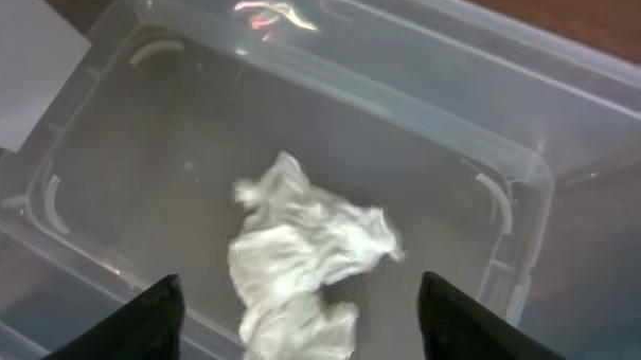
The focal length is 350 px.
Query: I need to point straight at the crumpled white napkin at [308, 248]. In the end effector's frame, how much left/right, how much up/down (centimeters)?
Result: Right 0.3 cm / down 4.7 cm.
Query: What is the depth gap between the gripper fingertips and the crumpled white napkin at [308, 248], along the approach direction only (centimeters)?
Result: About 7.7 cm.
